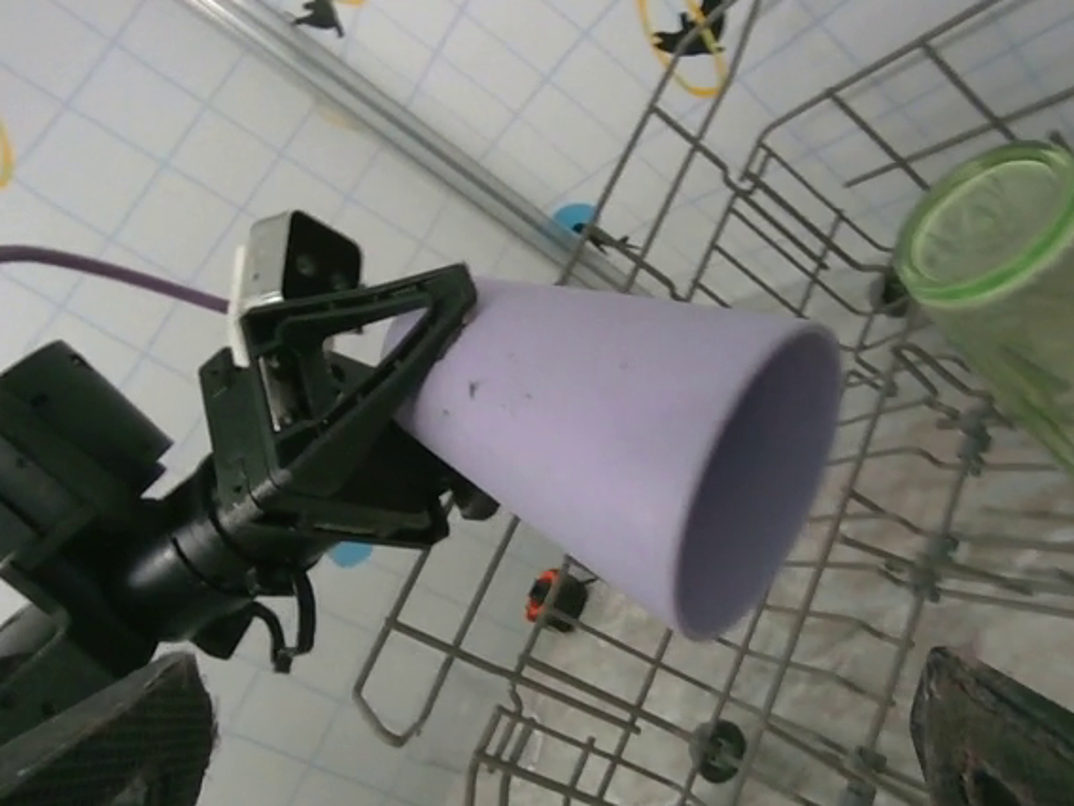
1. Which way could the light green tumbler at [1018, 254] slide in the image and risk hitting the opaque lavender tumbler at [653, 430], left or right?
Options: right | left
left
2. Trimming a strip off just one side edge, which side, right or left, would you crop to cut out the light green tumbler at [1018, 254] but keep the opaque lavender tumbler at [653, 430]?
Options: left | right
right
